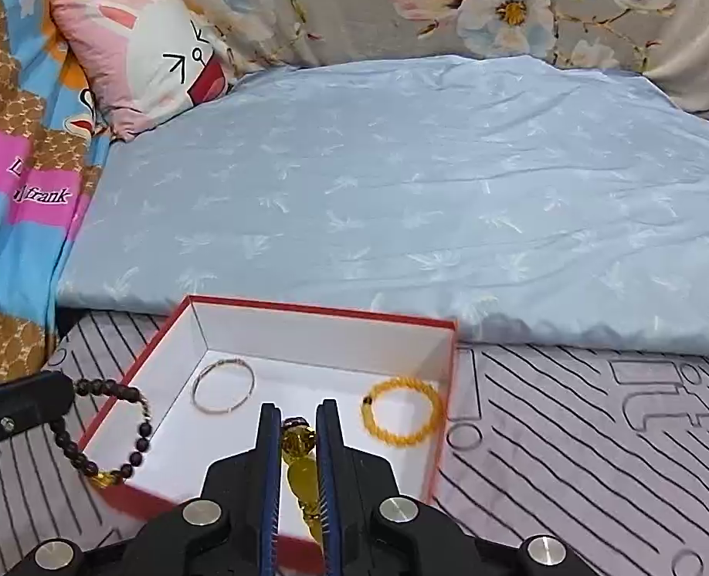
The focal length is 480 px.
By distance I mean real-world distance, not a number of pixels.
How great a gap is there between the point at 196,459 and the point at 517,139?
2.114ft

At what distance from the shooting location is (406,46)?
39.67 inches

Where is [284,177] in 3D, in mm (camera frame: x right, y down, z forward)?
(-92, -149, 628)

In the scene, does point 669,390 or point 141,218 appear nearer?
point 669,390

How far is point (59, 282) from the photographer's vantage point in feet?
1.565

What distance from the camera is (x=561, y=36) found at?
0.906 metres

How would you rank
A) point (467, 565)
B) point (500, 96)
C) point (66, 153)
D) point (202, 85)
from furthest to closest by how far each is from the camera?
point (202, 85), point (500, 96), point (66, 153), point (467, 565)

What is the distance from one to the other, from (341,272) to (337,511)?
38.5cm

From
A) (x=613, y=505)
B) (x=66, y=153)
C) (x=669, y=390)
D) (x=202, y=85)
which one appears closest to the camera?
(x=613, y=505)

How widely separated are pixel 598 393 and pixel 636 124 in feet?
2.210

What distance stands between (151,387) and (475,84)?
33.80 inches

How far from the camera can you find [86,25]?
726mm

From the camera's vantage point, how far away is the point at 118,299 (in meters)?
0.457

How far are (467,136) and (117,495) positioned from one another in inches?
26.66

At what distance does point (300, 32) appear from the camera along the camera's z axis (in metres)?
1.007

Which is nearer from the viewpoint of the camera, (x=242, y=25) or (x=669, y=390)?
(x=669, y=390)

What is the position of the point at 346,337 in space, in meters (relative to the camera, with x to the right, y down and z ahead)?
(-0.006, 0.040, 0.381)

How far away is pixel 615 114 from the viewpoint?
2.612 feet

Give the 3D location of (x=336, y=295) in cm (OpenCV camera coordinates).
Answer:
(-1.6, 0.7, 43.3)

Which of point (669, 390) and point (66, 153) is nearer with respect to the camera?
point (669, 390)

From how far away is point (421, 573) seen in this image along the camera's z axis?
0.199 feet

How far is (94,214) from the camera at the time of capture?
0.597 meters

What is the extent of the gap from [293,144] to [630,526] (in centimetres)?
66.8
